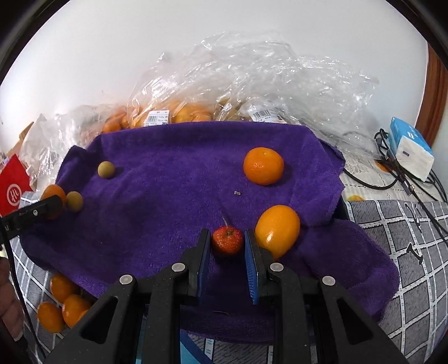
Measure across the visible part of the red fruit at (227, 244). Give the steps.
Physical size ≈ 2.0 cm
Opposite edges: (227, 226), (227, 255)
Apparent size = 255 − 226 = 29 px
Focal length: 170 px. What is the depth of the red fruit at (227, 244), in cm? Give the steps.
Distance = focal length × physical size ÷ apparent size = 170 × 2.0 ÷ 29 = 11.7 cm
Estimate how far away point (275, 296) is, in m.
0.063
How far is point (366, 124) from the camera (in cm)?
22.8
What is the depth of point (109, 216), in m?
0.151
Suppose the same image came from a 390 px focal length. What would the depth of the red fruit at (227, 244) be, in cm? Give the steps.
Distance = focal length × physical size ÷ apparent size = 390 × 2.0 ÷ 29 = 26.9 cm
